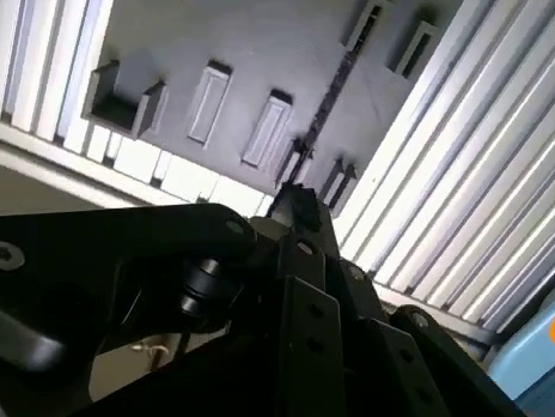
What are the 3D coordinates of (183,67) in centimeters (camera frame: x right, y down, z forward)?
(-6.5, -9.7, 33.3)

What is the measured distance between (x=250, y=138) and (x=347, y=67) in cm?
8.4

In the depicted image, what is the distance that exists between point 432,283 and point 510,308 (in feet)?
0.264

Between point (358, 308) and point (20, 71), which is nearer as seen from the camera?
point (358, 308)

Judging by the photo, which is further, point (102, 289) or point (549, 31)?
point (549, 31)

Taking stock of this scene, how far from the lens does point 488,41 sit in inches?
12.83

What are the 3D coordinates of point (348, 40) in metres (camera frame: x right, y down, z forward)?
(0.046, -0.108, 0.309)

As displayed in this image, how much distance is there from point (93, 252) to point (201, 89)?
0.868ft

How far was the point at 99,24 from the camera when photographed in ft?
1.087

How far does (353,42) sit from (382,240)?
165 millimetres

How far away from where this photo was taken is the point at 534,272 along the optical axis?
15.93 inches

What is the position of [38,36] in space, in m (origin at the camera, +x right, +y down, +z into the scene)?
(-0.166, -0.119, 0.336)

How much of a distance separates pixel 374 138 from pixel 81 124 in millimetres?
219

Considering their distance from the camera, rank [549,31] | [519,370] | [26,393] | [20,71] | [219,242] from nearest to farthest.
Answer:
[26,393] → [219,242] → [549,31] → [20,71] → [519,370]

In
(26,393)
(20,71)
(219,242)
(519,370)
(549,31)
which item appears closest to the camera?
(26,393)

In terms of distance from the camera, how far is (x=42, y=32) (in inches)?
13.18

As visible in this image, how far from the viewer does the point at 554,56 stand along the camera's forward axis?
32.8 centimetres

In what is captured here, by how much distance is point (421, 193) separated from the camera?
1.239ft

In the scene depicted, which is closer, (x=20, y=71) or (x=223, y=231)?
(x=223, y=231)

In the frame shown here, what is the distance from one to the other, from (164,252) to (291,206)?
64 mm

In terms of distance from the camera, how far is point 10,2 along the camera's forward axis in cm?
32.7

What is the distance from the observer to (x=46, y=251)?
78 mm

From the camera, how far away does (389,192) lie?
0.377 metres
